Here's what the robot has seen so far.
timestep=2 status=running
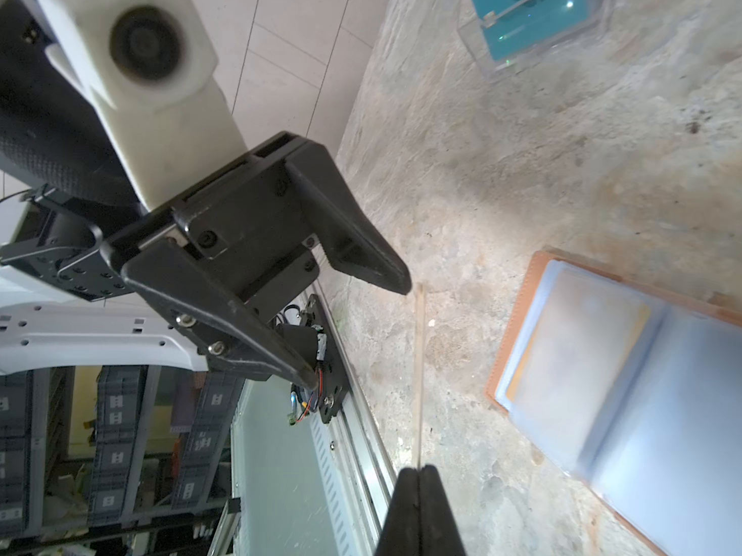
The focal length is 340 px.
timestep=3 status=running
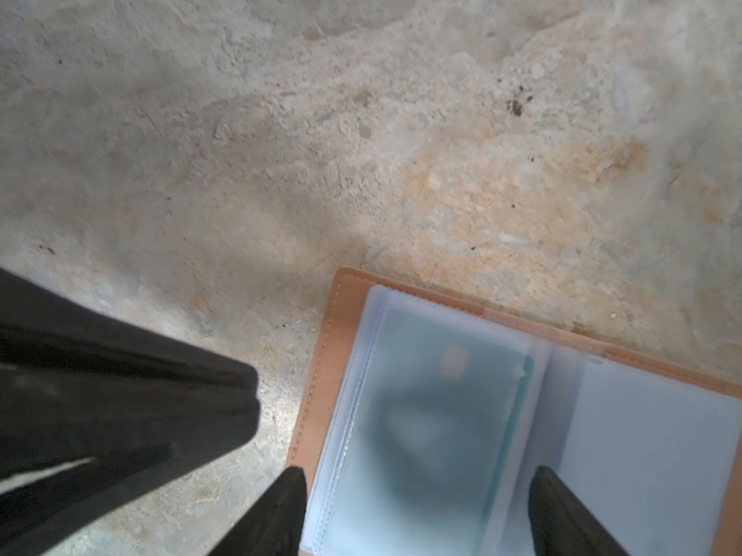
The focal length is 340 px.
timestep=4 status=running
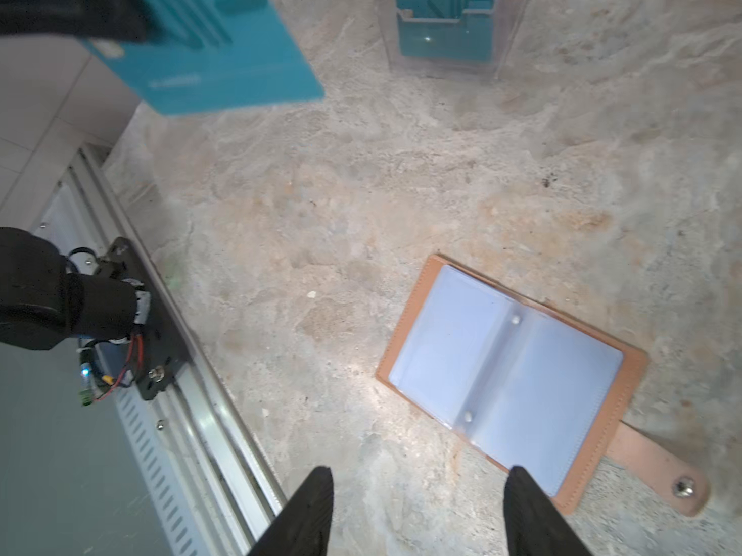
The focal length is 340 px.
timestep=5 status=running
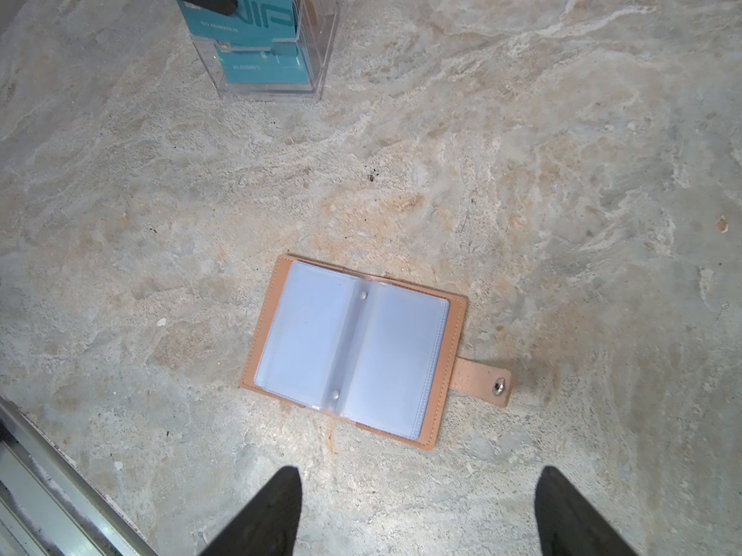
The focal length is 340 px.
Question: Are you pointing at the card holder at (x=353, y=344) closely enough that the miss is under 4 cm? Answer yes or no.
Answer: No.

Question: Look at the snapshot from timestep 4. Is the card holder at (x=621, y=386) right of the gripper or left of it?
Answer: Right.

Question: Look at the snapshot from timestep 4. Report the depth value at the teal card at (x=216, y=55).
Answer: 10.7 cm.

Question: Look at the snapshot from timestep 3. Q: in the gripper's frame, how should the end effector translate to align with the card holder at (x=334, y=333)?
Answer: Left 2.8 cm / up 1.5 cm.

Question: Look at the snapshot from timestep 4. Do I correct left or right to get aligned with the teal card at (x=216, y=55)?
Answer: Left.

